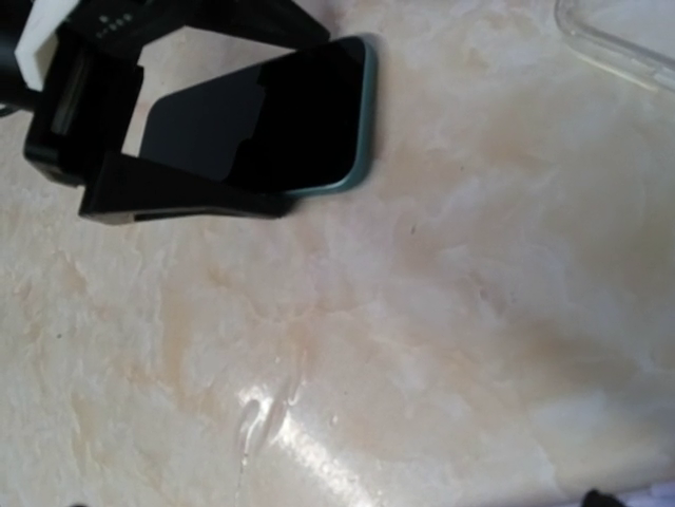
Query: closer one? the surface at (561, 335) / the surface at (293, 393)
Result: surface at (561, 335)
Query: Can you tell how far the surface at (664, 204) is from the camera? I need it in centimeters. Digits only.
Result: 15.2
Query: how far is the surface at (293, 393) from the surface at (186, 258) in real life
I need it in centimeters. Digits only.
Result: 9.4
